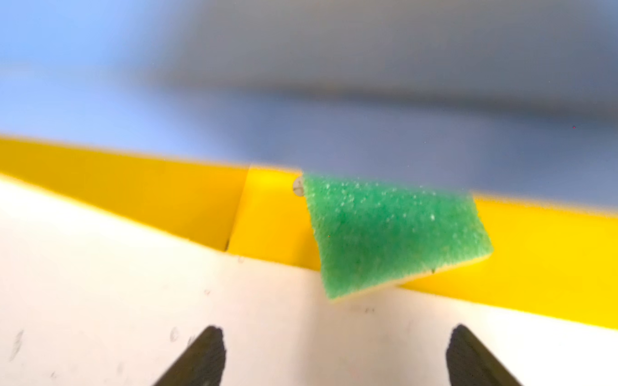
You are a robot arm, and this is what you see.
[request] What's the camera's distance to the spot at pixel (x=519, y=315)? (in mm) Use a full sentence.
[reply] The spot at pixel (x=519, y=315) appears at a camera distance of 132 mm.
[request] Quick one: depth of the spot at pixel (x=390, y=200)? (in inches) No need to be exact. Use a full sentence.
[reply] The spot at pixel (x=390, y=200) has a depth from the camera of 5 in.
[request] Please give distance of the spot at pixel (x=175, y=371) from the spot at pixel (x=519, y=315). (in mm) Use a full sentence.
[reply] The real-world distance between the spot at pixel (x=175, y=371) and the spot at pixel (x=519, y=315) is approximately 134 mm.
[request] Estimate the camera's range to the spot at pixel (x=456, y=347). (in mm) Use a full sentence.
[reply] The spot at pixel (x=456, y=347) sits 89 mm from the camera.
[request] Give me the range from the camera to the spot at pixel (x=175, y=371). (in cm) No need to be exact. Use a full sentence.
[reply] From the viewpoint of this photo, the spot at pixel (x=175, y=371) is 8 cm away.
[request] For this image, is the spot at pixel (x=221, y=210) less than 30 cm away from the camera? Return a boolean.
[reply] true
